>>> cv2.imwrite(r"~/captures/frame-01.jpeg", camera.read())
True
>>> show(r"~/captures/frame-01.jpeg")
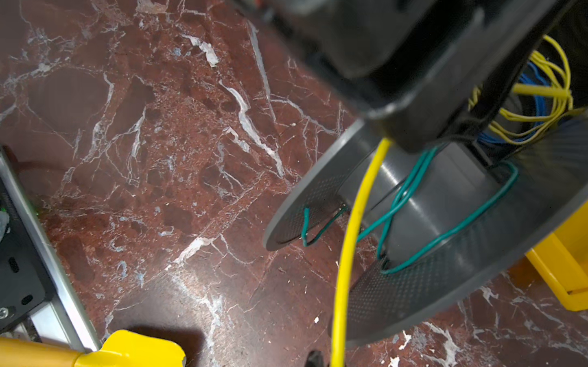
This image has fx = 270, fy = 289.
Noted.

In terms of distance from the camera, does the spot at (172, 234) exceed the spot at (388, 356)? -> Yes
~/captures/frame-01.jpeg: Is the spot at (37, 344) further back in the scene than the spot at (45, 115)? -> No
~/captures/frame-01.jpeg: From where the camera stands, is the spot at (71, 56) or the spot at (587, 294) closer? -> The spot at (587, 294)
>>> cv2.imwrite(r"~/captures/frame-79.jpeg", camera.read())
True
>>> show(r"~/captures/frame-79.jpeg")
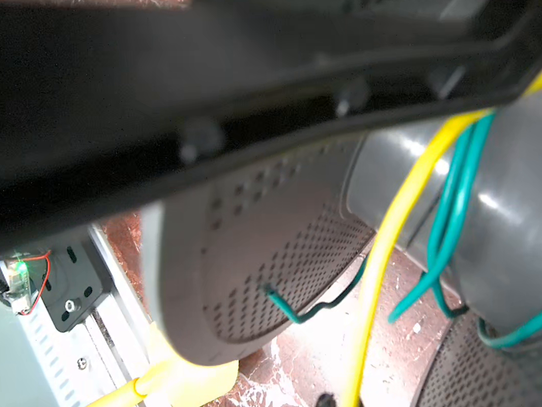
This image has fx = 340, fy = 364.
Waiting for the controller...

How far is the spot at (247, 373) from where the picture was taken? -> 26.3 centimeters
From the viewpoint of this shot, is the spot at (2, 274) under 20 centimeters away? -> No
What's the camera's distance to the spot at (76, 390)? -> 34.5 centimeters
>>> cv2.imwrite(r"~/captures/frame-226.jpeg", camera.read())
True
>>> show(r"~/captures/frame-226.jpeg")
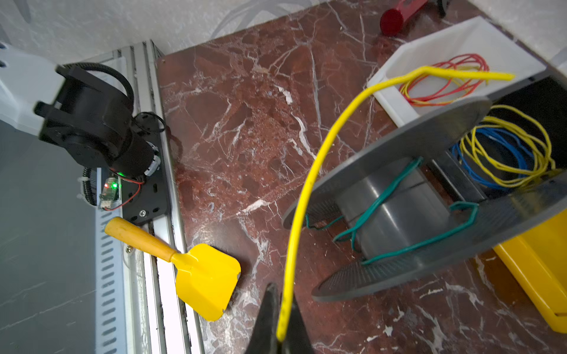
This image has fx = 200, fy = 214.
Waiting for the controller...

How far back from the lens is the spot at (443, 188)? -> 29.3 centimeters
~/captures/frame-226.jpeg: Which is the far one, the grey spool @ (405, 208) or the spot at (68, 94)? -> The spot at (68, 94)
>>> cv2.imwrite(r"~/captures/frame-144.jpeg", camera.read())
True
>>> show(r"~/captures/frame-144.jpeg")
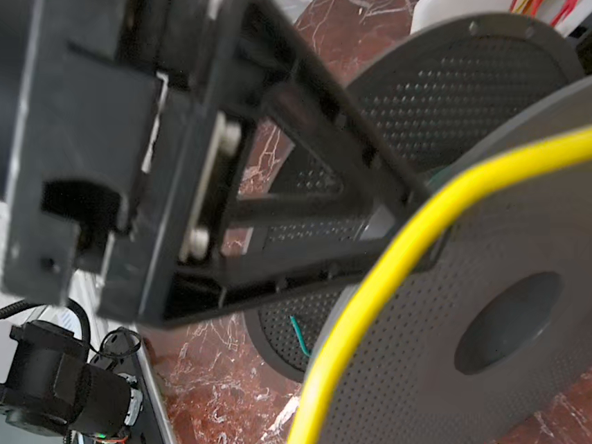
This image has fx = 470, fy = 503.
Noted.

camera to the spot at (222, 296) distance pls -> 10.3 centimeters
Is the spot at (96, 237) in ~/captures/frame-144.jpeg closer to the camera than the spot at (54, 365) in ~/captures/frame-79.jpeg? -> Yes
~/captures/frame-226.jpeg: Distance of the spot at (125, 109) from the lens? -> 25.0 centimeters
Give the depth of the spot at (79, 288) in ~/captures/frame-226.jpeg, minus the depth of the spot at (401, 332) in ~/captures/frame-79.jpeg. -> 7.4 centimeters
